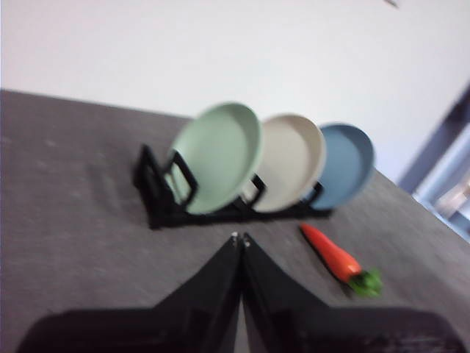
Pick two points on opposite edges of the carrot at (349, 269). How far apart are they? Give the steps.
Real span ~ 14.6 cm
Opposite edges: (307, 240), (379, 291)
Span in the image = sqrt((379 - 307)**2 + (291 - 240)**2) = 88 px
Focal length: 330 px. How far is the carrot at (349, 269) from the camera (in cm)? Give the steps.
Distance from the camera = focal length * real span / span in the image = 330 * 14.6 / 88 = 54.8 cm
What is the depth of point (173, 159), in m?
0.548
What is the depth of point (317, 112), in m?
1.070
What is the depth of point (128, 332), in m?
0.053
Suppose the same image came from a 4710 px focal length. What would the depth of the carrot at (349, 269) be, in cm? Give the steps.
Distance from the camera = focal length * real span / span in the image = 4710 * 14.6 / 88 = 781.4 cm
